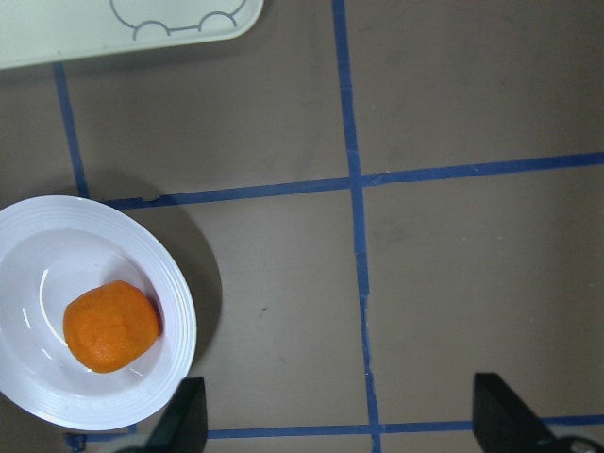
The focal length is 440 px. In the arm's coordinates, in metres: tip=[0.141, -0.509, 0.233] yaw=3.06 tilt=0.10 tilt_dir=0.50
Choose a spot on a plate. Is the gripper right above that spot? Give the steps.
Plate: pixel (66, 245)
Where the gripper would land: (339, 253)
Error right in the picture ~ -0.246 m
Error up in the picture ~ 0.011 m
Picture right, in the arm's axes = (cos(yaw), sin(yaw)) = (cos(3.06), sin(3.06)) = (-0.997, 0.082)
Picture up, in the arm's axes = (-sin(yaw), cos(yaw)) = (-0.082, -0.997)
Move = error right * picture right + error up * picture up = -0.246 * (-0.997, 0.082) + 0.011 * (-0.082, -0.997) = (0.244, -0.031) m
Goal = tip + move = (0.141, -0.509) + (0.244, -0.031) = (0.385, -0.540) m
Length of the move = sqrt(0.244**2 + (-0.031)**2) = 0.246 m
Lined up (within 0.02 m)? 0.246 >= 0.02, so no
